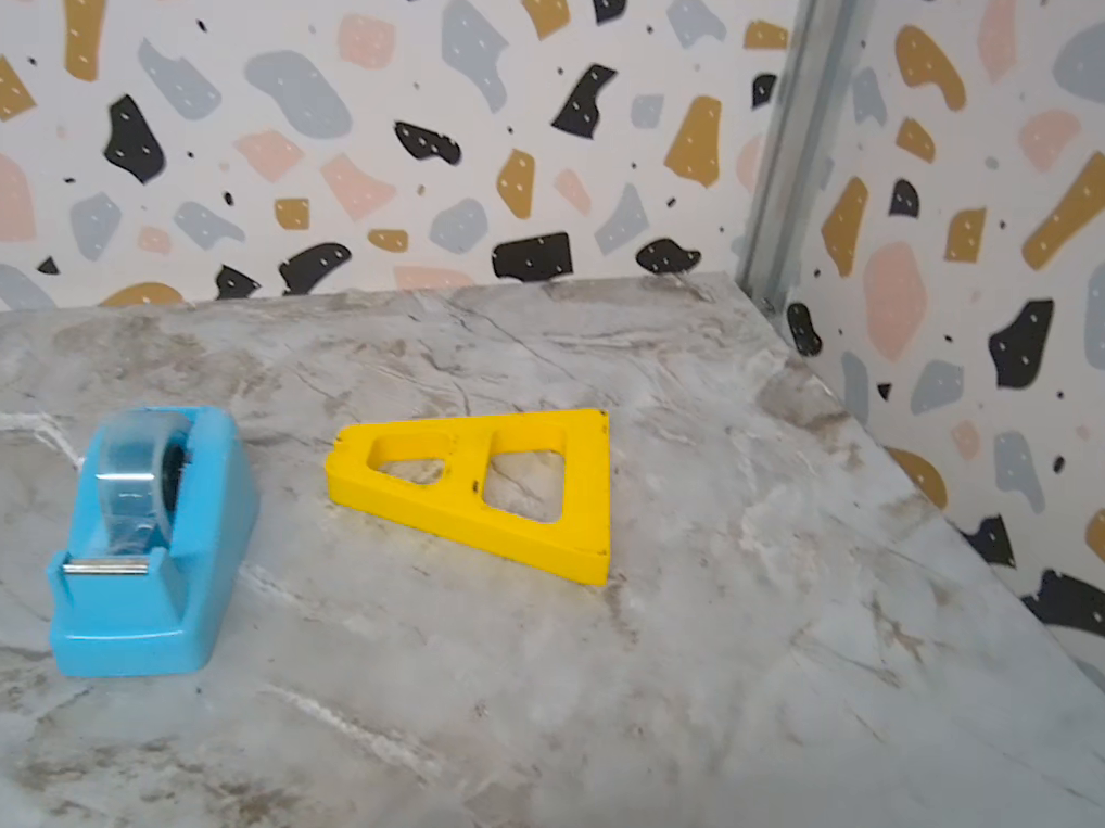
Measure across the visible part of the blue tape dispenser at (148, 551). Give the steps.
True size ≈ 9.9 cm
Opposite edges: (107, 677), (197, 407)
Apparent size = √((197 - 107)² + (677 - 407)²) = 285 px
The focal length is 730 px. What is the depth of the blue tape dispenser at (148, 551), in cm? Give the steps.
Distance = focal length · true size / apparent size = 730 · 9.9 / 285 = 25.4 cm
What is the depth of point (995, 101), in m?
0.344
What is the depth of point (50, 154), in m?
0.412
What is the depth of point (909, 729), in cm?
25.0
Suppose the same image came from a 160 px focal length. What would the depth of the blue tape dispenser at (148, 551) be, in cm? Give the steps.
Distance = focal length · true size / apparent size = 160 · 9.9 / 285 = 5.6 cm
